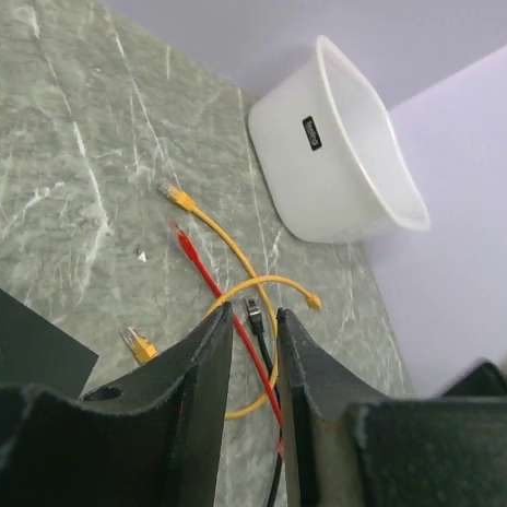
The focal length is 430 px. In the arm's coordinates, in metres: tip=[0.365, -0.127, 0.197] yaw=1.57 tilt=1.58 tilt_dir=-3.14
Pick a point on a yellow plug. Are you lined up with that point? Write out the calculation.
Yellow plug: pixel (144, 350)
Spot straight below the gripper: (2, 424)
Error right in the image ≈ 0.070 m
Error up in the image ≈ 0.073 m
Image right, in the arm's axes = (cos(yaw), sin(yaw)) = (cos(1.57), sin(1.57)) = (0.001, 1.000)
Image up, in the arm's axes = (-sin(yaw), cos(yaw)) = (-1.000, 0.001)
Move = error right × image right + error up × image up = 0.070 × (0.001, 1.000) + 0.073 × (-1.000, 0.001) = (-0.073, 0.070) m
Goal = tip + move = (0.365, -0.127) + (-0.073, 0.070) = (0.292, -0.057) m
Distance to move = √((-0.073)² + 0.070²) = 0.101 m
Lined up (within 0.02 m)? 0.101 ≥ 0.02, so no
